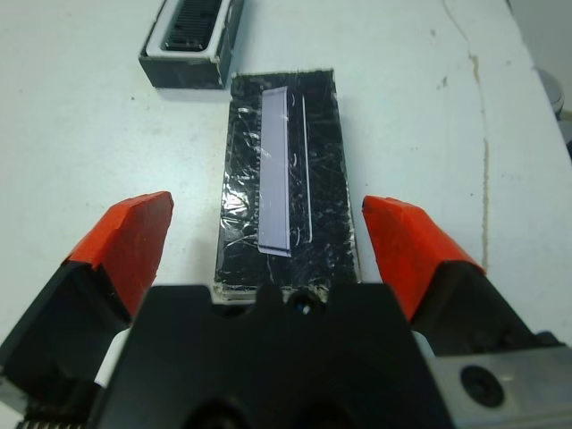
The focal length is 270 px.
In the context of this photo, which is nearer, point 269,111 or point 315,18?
point 269,111

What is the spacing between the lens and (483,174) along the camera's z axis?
0.461 ft

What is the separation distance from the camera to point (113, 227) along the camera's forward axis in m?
0.082

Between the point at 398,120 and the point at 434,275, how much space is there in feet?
0.377

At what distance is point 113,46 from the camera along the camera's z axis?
0.632 ft

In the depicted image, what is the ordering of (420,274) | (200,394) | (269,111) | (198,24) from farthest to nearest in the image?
1. (198,24)
2. (269,111)
3. (420,274)
4. (200,394)

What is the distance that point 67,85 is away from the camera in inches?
6.96

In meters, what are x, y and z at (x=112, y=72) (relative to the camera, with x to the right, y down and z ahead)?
(-0.107, -0.104, 0.182)

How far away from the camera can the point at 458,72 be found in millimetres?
169

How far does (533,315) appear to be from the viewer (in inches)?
4.46

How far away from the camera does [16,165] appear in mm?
152

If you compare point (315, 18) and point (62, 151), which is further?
point (315, 18)

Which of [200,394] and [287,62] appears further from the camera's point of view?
[287,62]

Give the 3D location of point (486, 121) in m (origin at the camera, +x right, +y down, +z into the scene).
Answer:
(0.126, -0.060, 0.153)

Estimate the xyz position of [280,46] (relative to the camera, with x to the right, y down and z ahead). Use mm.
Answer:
(8, -125, 187)

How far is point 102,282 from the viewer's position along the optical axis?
75 mm

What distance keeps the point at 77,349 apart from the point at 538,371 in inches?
3.91

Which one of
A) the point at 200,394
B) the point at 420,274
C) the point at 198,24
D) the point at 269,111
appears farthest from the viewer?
the point at 198,24

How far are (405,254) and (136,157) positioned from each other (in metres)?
0.146

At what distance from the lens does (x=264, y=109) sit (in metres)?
0.131

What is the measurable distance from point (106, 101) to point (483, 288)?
212 mm

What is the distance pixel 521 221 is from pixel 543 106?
8.7 centimetres

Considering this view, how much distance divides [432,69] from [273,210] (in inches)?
6.00
